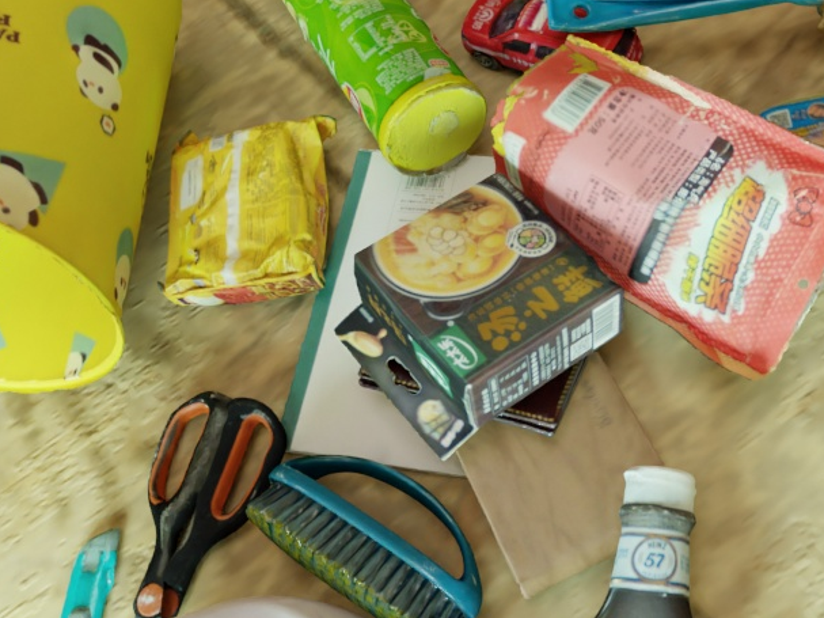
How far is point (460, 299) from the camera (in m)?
0.657
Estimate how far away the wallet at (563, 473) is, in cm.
67.9
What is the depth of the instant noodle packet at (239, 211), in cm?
79.0
